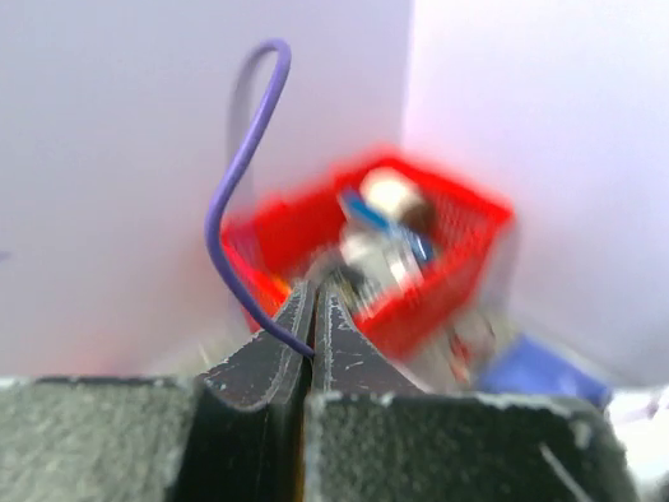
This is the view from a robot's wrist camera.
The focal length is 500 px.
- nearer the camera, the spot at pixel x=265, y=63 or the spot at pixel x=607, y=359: the spot at pixel x=265, y=63
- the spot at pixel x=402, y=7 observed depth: 34.5 in
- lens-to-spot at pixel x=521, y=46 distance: 31.0 in
